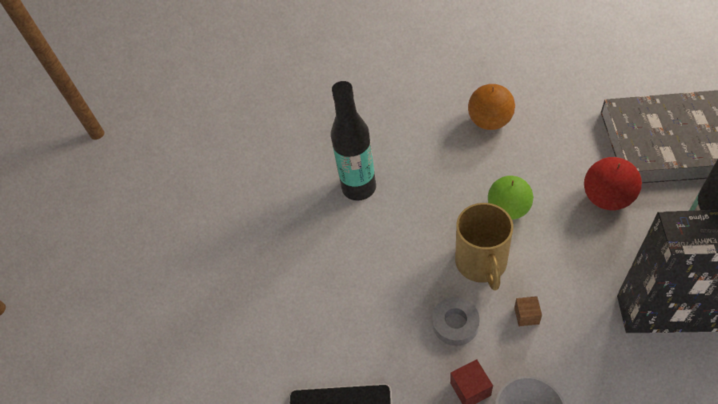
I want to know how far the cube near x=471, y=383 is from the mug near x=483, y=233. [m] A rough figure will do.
Roughly 0.25 meters in a straight line.

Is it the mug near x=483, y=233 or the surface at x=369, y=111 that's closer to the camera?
The mug near x=483, y=233 is closer.

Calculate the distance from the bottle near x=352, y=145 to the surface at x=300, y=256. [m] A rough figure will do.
Roughly 0.20 meters in a straight line.

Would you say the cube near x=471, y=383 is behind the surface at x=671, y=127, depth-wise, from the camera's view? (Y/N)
N.

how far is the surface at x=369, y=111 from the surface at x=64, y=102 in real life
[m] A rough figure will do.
Somewhere around 0.64 meters.

